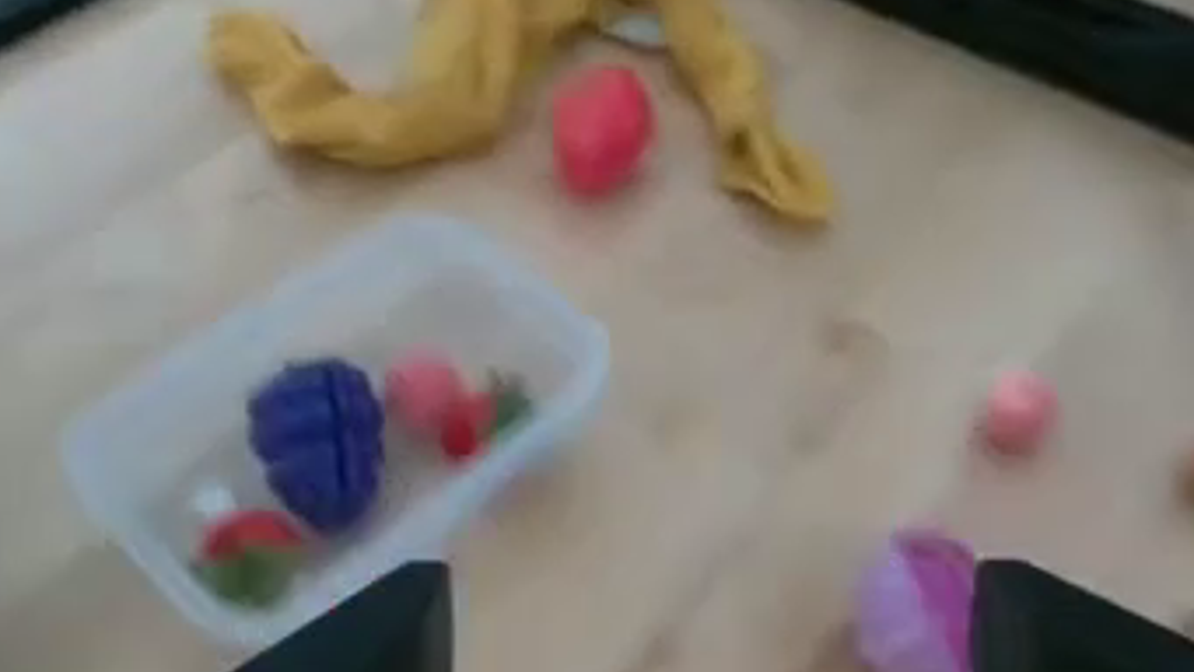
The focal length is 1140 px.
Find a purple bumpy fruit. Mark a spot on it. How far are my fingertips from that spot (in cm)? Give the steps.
Where the fingertips would meet: pixel (723, 622), depth ≈ 11.0 cm
Purple bumpy fruit: pixel (316, 414), depth ≈ 40.1 cm
Forward = object depth - fingertip depth = 40.1 - 11.0 = 29.1 cm
Right of the fingertips ≈ -11.7 cm
Down from the fingertips ≈ -2.3 cm
Distance = sqrt(forward^2 + right^2 + down^2) = sqrt(29.1^2 + (-11.7)^2 + (-2.3)^2) = 31.4 cm
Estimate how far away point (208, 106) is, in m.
0.580
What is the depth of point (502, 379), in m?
0.433
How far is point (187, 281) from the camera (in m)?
0.504
